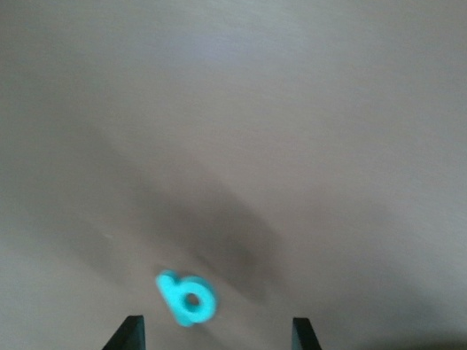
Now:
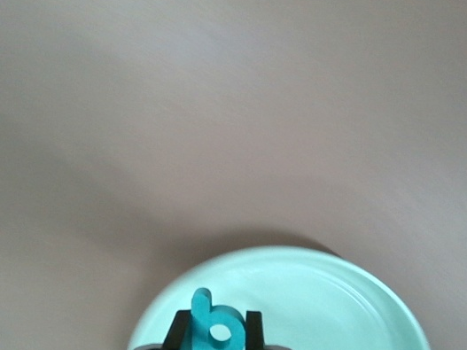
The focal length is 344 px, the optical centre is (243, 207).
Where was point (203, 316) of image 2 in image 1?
moved
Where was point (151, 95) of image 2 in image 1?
[396, 159]
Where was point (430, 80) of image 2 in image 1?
out of view
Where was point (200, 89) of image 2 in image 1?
[465, 160]
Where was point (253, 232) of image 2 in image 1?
out of view
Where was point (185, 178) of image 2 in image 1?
[415, 266]
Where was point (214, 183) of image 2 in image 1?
[451, 278]
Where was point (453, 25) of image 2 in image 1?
out of view
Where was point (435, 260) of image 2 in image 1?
out of view
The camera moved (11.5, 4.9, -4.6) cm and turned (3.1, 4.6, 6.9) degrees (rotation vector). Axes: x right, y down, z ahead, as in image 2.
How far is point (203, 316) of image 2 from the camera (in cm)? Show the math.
Match in image 1: it moved, so can't triangulate
Depth ≈ 14.8 cm
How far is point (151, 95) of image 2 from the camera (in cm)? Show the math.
Match in image 1: (396, 159)
Lens distortion: small
Without the rotation = (396, 159) rotated by (-3.1, -4.6, -6.9) degrees = (358, 163)
Shift in x = 358 − 151 = 207 px
Pixels from centre = 358 − 243 = 115 px
Depth = (focal length × move right − pixels from centre × move ahead) / shift = (344 × 11.5 − 115 × (-4.6)) / 207 = (3956 − (-529)) / 207 = 4485 / 207 = 21.7 cm
